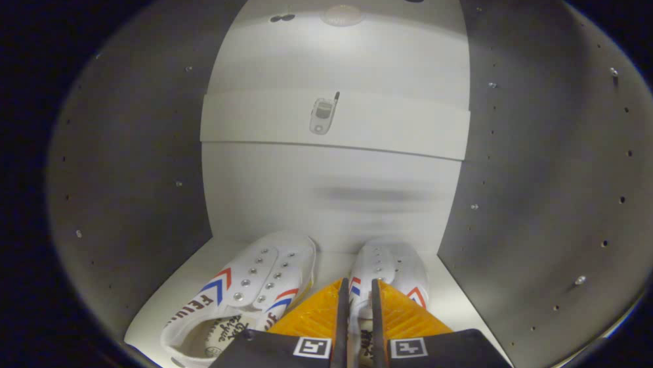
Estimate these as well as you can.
The depth of the horizontal rail at (x=387, y=126) is 223 mm.
The scene depth at the cabinet floor at (x=459, y=306) is 158 mm.
Along the camera's viewing axis, the surface at (x=456, y=98) is 206 mm out.
Seen from the camera, the small metal fitting at (x=322, y=114) lies at a depth of 227 mm.
The scene depth at the surface at (x=390, y=338) is 66 mm.
The surface at (x=272, y=150) has a depth from the camera of 243 mm.
The surface at (x=451, y=342) is at a depth of 49 mm.
From the viewpoint of this photo, the surface at (x=229, y=230) is 281 mm away.
